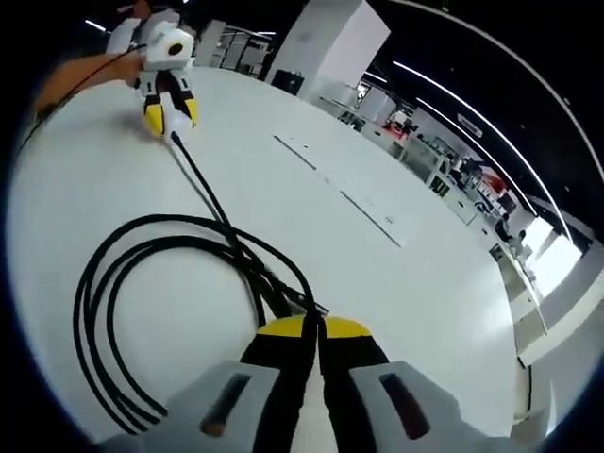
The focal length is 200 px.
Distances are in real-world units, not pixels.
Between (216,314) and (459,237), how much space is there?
60.6 centimetres

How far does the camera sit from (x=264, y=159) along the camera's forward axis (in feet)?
0.894

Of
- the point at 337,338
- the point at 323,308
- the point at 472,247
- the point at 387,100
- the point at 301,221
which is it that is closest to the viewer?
the point at 337,338

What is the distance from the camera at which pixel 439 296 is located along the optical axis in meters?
0.223

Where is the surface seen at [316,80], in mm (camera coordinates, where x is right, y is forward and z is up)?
(43, 2240, 2109)

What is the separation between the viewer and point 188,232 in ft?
0.449

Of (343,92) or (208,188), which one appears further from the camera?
(343,92)

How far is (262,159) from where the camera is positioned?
0.884ft

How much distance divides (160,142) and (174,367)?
0.273 m

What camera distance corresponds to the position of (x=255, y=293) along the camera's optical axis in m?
0.129

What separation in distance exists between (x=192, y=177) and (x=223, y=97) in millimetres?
460

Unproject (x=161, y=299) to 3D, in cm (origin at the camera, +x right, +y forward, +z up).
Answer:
(-9.7, 9.4, -4.5)

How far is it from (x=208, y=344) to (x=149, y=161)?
8.31 inches

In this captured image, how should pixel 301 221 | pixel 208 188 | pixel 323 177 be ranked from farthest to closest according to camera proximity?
pixel 323 177 > pixel 301 221 > pixel 208 188

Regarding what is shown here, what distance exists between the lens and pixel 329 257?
189mm

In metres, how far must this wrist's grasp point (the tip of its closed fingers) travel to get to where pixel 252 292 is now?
0.055

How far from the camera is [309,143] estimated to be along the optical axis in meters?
0.404

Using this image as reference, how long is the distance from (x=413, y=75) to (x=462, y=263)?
5.794m

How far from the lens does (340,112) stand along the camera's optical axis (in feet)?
9.245

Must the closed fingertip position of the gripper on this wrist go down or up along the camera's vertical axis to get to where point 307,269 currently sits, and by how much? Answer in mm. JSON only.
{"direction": "up", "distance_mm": 22}

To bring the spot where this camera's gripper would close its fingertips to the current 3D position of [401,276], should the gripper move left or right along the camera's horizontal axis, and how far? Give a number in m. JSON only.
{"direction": "right", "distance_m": 0.093}

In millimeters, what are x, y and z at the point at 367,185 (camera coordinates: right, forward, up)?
(105, 372, 86)

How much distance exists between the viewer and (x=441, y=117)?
4612 mm

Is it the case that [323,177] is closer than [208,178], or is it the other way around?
[208,178]

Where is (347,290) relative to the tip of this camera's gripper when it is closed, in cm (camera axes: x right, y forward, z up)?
(1.9, 4.2, 0.2)

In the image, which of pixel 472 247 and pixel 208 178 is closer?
pixel 208 178

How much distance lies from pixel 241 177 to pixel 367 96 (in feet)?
8.145
